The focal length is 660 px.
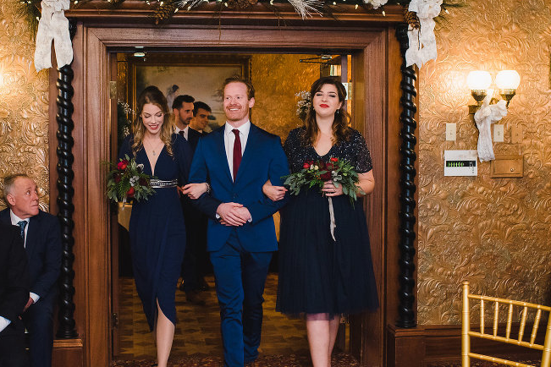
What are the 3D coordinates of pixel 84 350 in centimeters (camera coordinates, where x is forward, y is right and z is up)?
(428, -126, -110)

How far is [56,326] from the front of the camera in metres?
4.32

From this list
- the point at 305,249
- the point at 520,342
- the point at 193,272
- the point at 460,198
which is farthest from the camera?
the point at 193,272

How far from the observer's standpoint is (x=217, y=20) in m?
4.28

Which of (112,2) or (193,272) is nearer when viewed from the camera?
(112,2)

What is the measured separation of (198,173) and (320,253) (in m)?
0.89

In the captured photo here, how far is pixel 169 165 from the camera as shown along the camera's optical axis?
4.12m

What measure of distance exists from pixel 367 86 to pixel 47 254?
7.83 feet

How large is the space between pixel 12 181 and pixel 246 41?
176cm

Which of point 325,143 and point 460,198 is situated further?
point 460,198

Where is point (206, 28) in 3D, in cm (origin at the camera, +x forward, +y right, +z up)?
(437, -47, 104)

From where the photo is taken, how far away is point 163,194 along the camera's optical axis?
4091mm

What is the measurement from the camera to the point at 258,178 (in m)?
3.96

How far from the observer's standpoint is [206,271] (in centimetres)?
810

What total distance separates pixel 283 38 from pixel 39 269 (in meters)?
2.16

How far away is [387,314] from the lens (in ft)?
15.2

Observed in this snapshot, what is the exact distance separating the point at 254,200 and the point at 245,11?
1.25 m

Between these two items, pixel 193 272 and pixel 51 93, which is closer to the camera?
pixel 51 93

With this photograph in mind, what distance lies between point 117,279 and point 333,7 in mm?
2435

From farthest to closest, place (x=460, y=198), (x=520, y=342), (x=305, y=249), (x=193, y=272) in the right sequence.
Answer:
(x=193, y=272)
(x=460, y=198)
(x=305, y=249)
(x=520, y=342)

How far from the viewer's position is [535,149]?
16.3 ft

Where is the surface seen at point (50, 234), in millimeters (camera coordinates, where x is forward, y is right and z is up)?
(3887, -1356, -309)

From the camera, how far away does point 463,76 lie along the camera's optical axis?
4.80 m
